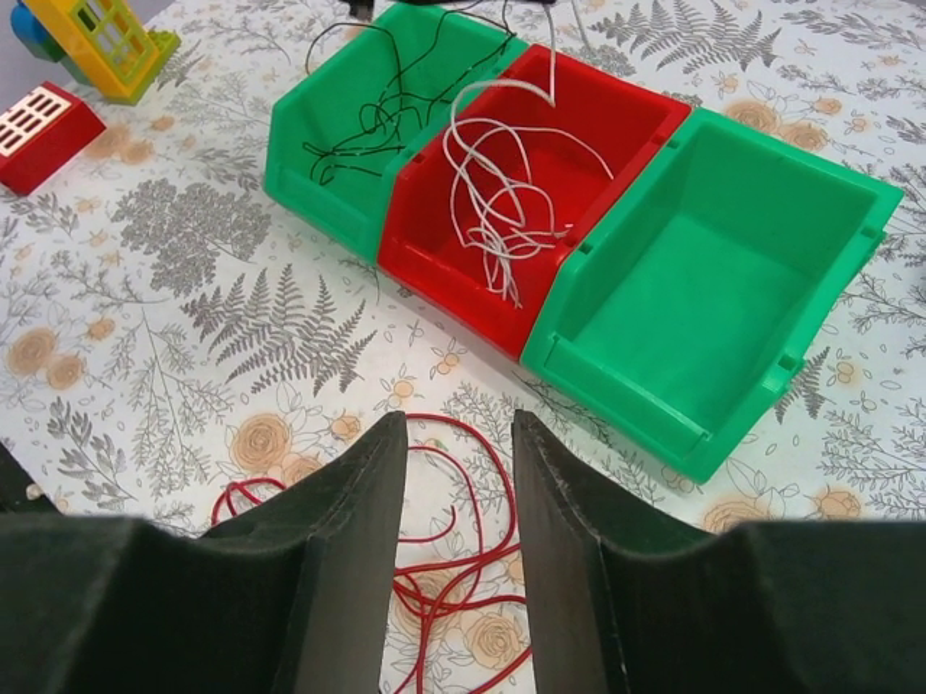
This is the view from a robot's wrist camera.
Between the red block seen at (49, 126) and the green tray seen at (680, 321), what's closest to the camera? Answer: The green tray.
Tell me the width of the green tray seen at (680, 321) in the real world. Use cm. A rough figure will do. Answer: 12 cm.
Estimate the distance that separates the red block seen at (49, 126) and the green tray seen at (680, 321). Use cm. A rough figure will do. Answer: 56 cm.
